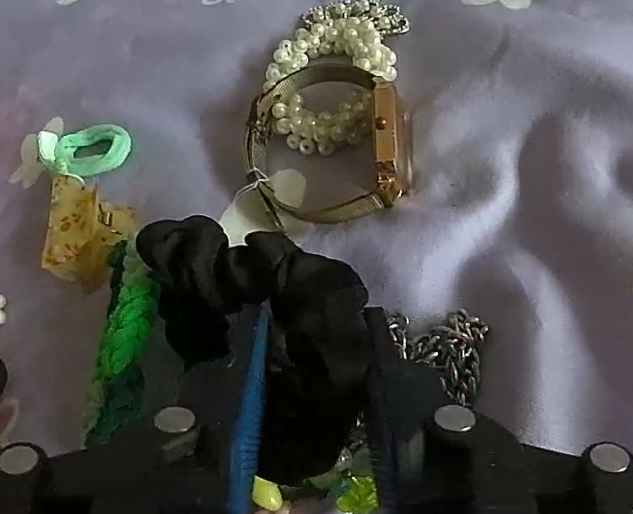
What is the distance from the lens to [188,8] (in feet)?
0.834

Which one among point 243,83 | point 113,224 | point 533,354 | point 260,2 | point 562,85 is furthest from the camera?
point 260,2

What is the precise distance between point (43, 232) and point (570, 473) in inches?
8.82

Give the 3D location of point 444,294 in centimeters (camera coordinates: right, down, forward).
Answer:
(3.7, 1.1, 14.7)

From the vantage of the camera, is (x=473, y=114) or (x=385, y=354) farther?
(x=473, y=114)

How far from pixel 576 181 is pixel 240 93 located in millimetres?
139

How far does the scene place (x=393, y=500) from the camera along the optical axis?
0.231ft

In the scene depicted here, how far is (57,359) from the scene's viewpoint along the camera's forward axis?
0.178 metres

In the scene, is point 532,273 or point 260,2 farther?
point 260,2

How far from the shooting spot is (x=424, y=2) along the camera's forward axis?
20.4 cm

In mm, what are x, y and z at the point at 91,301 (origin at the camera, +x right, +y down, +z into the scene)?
(-86, 19, 188)

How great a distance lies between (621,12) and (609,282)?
0.382 ft

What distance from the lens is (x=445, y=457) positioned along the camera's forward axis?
0.075m

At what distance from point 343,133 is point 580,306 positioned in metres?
0.099

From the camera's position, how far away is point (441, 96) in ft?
0.571

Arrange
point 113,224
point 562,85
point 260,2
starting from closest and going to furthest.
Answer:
point 562,85, point 113,224, point 260,2

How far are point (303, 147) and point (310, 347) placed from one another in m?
0.101

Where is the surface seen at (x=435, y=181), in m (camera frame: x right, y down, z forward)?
(0.039, -0.024, 0.166)

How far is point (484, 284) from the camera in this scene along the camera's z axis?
144mm

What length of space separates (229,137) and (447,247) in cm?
10.0

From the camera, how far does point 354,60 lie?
0.193 meters

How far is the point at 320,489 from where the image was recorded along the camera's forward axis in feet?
0.394

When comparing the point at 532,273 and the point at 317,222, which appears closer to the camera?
the point at 532,273
